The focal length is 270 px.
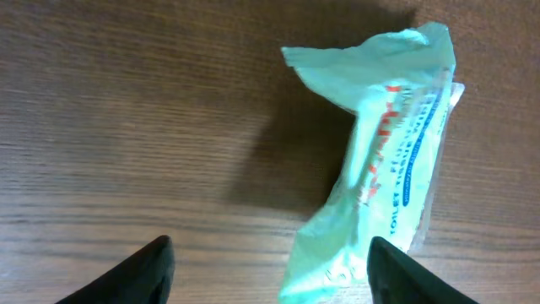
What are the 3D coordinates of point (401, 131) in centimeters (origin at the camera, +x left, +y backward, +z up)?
(-4.9, -10.1, 0.7)

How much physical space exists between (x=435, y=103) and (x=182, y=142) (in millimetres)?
104

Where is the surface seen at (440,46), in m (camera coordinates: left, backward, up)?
(-0.067, -0.105, 0.041)

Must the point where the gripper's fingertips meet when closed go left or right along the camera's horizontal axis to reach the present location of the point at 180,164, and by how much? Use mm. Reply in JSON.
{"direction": "left", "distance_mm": 41}

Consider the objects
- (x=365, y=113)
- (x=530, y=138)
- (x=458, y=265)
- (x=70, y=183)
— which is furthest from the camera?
(x=458, y=265)

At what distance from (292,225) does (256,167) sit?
0.04m

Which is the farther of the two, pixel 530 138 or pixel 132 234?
pixel 530 138

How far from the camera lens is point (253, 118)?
5.06 inches

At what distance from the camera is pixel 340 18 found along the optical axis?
12.3cm

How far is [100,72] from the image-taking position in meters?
0.11

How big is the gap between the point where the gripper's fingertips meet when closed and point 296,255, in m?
0.03

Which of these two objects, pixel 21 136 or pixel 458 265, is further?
pixel 458 265

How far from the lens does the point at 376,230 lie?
110 mm

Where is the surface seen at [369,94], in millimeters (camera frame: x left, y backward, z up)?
(-36, -97, 20)

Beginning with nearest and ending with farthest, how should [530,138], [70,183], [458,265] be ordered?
[70,183]
[530,138]
[458,265]

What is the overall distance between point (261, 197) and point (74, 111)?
0.09 meters

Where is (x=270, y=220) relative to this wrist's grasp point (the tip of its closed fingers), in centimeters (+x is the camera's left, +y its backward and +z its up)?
(-0.2, -5.2, -0.2)

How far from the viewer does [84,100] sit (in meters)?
0.11

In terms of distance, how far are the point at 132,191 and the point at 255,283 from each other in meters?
0.09

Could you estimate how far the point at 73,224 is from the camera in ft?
0.42

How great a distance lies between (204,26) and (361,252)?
0.368ft

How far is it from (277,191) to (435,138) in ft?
0.25

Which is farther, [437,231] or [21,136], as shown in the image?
[437,231]

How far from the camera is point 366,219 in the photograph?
0.11 meters

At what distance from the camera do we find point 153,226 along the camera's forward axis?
0.443ft

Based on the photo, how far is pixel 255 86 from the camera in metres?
0.12

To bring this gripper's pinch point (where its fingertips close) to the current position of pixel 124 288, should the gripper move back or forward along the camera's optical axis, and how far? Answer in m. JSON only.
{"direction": "back", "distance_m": 0.029}
